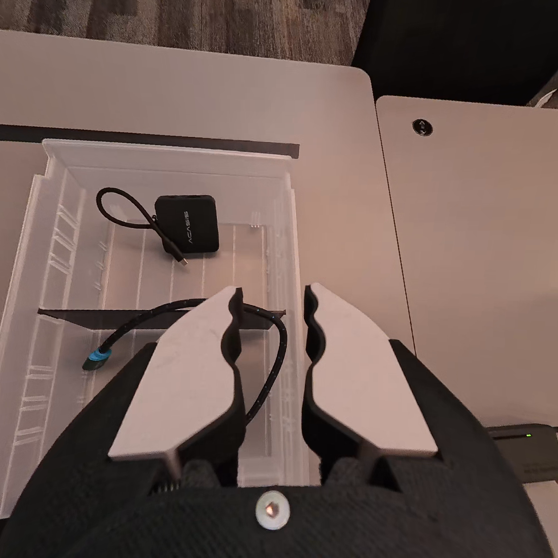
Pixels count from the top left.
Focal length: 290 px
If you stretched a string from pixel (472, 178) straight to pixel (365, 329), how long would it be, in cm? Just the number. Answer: 50.6
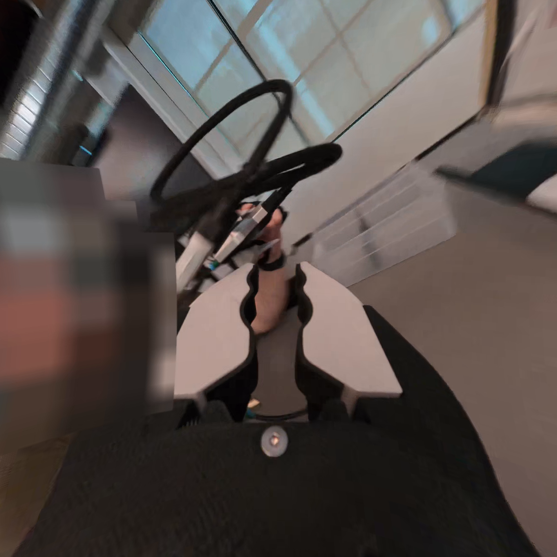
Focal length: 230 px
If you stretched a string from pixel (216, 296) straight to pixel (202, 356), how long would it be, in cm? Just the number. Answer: 3.2
